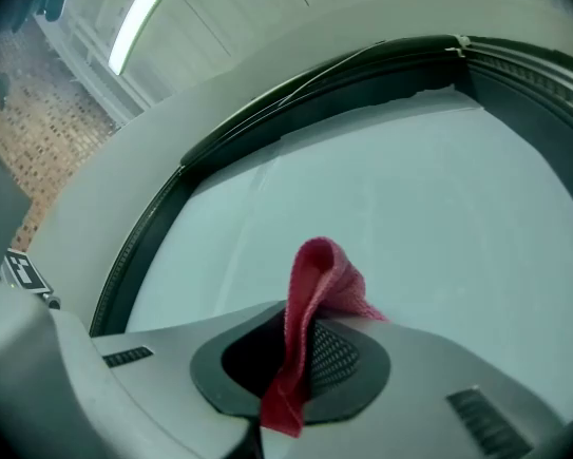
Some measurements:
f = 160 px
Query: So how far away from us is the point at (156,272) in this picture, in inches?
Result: Somewhere near 13.6 inches.
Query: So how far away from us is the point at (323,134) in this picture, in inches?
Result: Somewhere near 10.8 inches.
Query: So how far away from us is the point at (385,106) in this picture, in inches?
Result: Somewhere near 9.1 inches.
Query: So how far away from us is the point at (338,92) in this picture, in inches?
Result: Somewhere near 9.8 inches.
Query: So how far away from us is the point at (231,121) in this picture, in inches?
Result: Somewhere near 14.1 inches.
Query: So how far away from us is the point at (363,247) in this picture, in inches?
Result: Somewhere near 5.0 inches.
